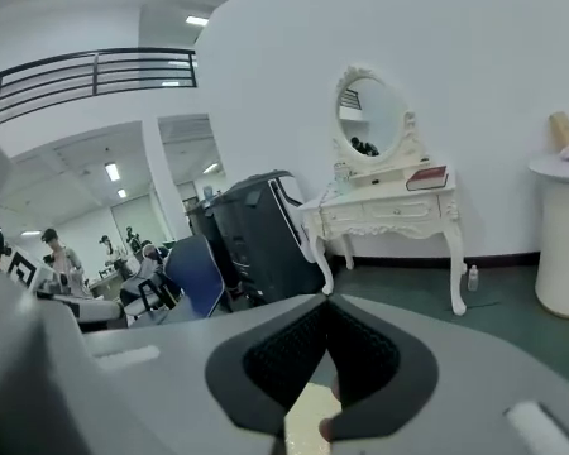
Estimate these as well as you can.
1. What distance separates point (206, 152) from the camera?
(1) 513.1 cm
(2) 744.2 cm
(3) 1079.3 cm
(1) 513.1 cm
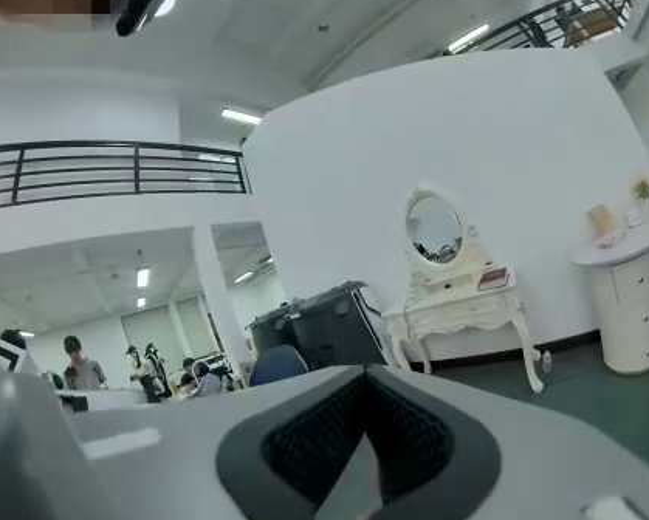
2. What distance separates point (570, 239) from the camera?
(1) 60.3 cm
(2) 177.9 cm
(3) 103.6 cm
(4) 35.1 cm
(3) 103.6 cm
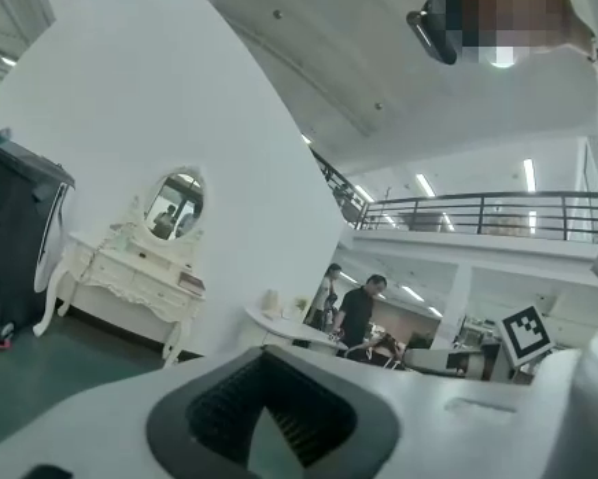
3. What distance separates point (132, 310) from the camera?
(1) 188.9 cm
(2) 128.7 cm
(2) 128.7 cm
